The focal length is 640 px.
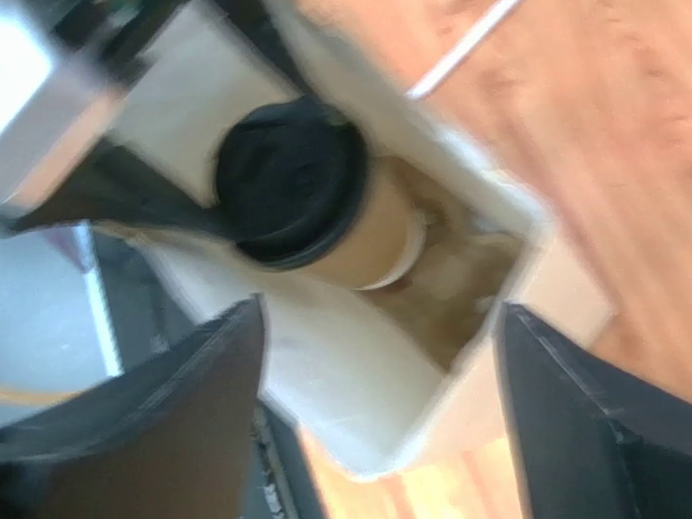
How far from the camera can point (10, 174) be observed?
14.7 centimetres

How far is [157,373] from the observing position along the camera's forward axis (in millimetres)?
100

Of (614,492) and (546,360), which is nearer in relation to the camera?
(614,492)

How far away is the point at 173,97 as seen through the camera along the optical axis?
0.35 metres

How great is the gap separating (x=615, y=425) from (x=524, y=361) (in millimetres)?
45

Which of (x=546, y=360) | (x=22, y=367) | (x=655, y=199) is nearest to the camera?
(x=546, y=360)

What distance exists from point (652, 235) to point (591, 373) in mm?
388

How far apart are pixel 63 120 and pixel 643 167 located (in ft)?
1.35

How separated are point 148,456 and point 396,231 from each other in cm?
26.6

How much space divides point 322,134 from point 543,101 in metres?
0.27

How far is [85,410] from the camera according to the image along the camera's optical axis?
8.5 cm

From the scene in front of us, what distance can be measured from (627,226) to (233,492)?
1.315ft

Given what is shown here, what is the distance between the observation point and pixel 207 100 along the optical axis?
1.179 ft

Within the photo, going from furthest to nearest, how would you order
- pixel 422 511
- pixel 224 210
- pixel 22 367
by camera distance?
1. pixel 22 367
2. pixel 422 511
3. pixel 224 210

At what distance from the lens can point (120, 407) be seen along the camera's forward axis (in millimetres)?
86

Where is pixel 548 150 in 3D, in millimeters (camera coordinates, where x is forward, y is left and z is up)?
(481, -157, 84)

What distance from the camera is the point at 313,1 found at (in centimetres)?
60.9

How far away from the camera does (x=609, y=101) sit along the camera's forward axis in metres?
0.47

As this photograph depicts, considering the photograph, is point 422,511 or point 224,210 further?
point 422,511

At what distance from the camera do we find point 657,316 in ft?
1.40

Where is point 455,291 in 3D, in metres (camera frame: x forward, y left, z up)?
(0.481, -0.084, -0.024)

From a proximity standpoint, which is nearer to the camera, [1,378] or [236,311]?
[236,311]

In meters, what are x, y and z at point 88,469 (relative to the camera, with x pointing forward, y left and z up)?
(0.063, 0.025, -0.020)
